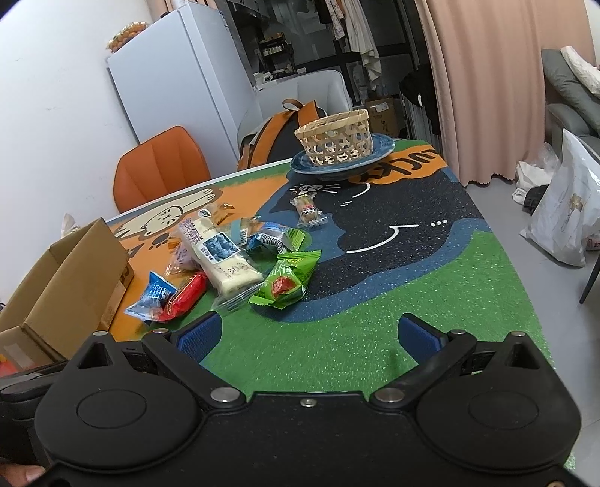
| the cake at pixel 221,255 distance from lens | 25.7 cm. |
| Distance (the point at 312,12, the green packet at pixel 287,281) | 352.0 cm. |
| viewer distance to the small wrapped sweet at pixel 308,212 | 30.8 cm. |
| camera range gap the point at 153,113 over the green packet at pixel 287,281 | 85.7 cm. |
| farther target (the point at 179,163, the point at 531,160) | The point at 531,160. |
